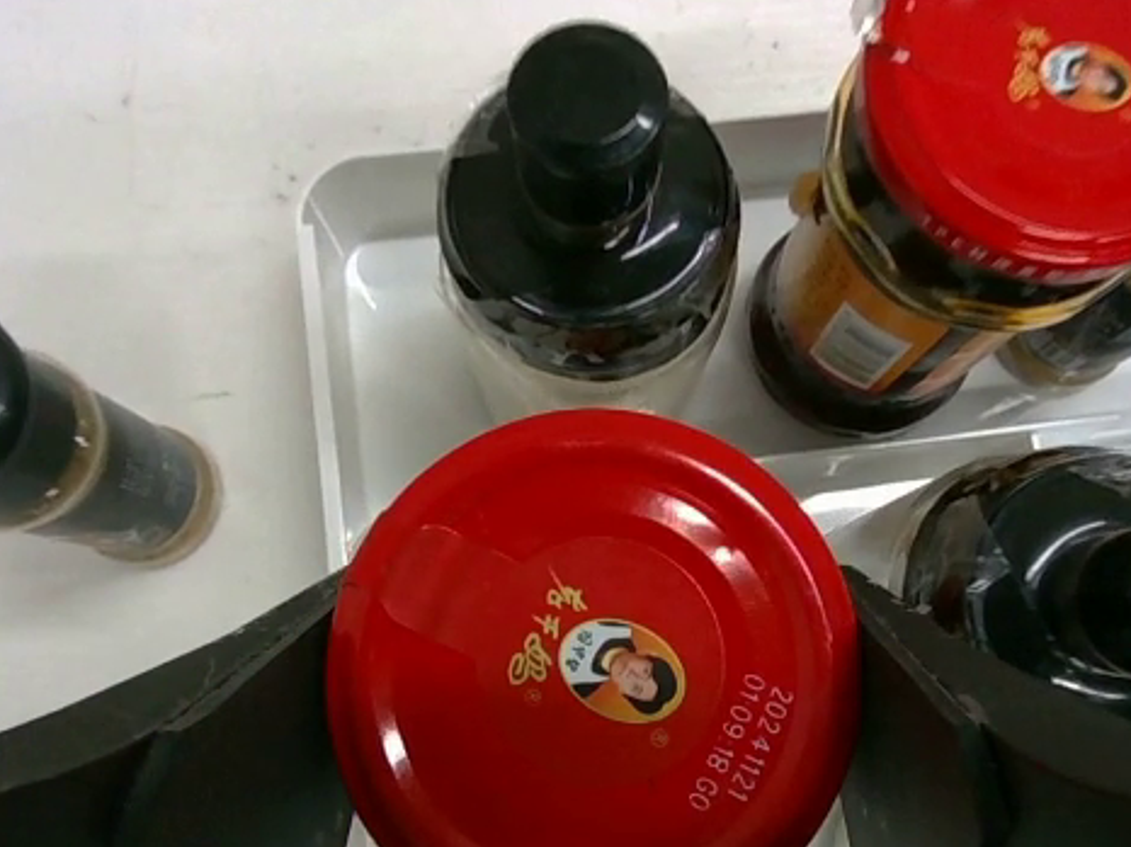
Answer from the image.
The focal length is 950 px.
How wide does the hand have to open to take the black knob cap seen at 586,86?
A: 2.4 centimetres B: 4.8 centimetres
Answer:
A
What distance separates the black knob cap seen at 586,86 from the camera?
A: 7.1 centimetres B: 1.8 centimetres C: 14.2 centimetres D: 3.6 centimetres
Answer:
C
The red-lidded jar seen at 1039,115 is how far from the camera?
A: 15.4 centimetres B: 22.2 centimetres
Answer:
A
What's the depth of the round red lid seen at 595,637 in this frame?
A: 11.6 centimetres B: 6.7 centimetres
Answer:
A
